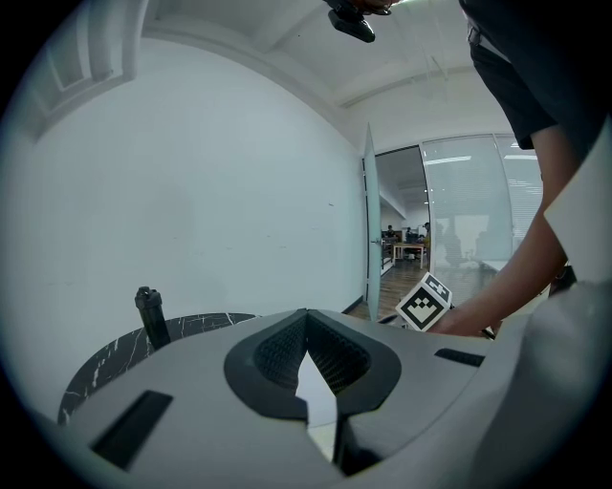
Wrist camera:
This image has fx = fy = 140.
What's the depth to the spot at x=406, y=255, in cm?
around 426.2 cm

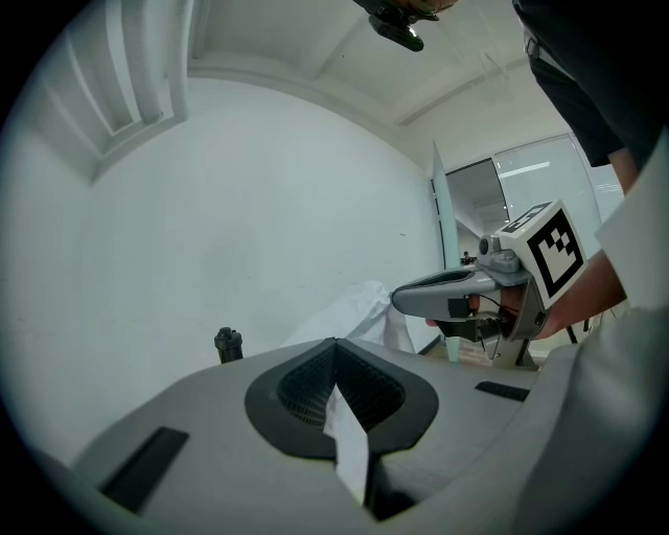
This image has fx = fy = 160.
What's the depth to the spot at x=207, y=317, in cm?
around 60.4 cm

